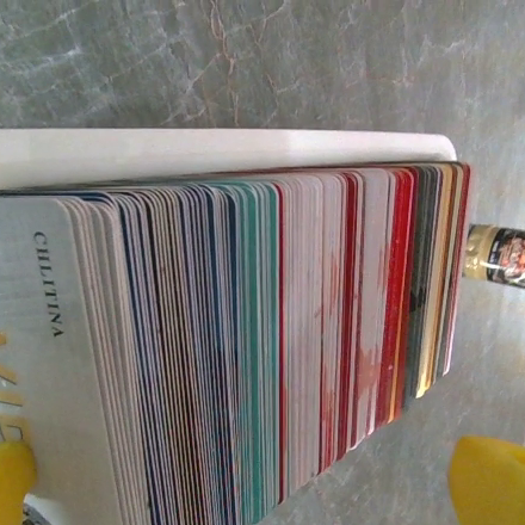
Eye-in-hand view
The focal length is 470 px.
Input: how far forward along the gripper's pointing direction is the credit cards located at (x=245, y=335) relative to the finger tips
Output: 1.8 centimeters
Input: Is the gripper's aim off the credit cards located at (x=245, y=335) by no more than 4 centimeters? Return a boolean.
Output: True
